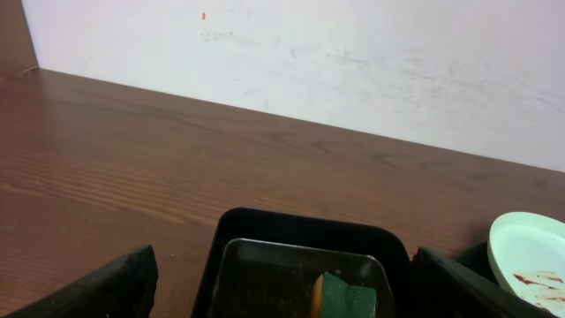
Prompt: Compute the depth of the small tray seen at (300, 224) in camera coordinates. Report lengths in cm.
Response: About 30.5 centimetres

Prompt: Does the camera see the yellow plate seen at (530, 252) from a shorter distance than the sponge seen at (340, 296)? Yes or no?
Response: No

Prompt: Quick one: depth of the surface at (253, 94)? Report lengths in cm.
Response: About 58.4 centimetres

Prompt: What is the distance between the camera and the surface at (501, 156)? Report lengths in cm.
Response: About 61.2 centimetres

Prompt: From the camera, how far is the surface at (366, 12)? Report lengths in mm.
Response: About 489 millimetres

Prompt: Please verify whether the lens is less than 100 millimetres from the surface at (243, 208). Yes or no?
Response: No

